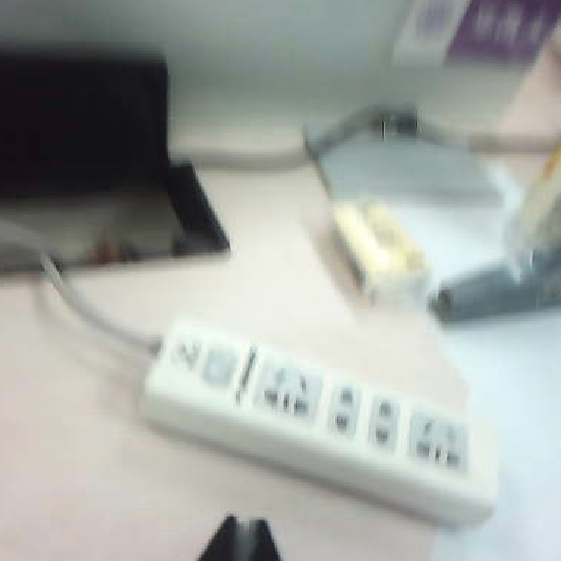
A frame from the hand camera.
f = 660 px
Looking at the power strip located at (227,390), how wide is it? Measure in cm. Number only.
5.7

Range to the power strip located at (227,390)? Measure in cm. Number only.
35.0

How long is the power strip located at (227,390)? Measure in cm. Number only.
19.3

